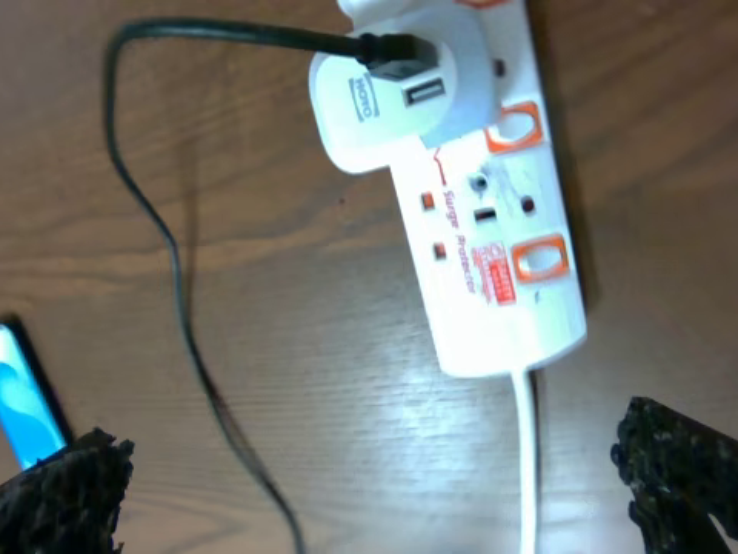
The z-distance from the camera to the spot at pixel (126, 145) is 29.5 centimeters.
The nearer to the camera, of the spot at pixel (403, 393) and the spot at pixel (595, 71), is the spot at pixel (595, 71).
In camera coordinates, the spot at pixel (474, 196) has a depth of 20.7 centimeters.
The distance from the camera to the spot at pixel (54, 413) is 39.2 centimeters.
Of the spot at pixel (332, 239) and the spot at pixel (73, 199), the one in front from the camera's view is the spot at pixel (332, 239).
